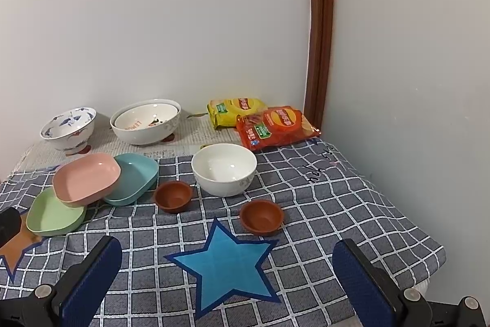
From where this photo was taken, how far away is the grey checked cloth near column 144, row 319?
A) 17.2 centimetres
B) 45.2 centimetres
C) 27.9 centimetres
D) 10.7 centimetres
C) 27.9 centimetres
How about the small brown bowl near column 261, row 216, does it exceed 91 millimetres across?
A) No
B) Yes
A) No
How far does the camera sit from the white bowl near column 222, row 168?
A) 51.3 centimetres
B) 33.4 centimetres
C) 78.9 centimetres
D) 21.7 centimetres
A) 51.3 centimetres
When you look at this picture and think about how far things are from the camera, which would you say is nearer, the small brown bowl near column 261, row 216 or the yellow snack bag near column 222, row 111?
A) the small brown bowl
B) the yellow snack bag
A) the small brown bowl
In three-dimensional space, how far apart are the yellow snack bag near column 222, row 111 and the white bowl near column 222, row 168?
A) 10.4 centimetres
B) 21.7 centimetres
B) 21.7 centimetres
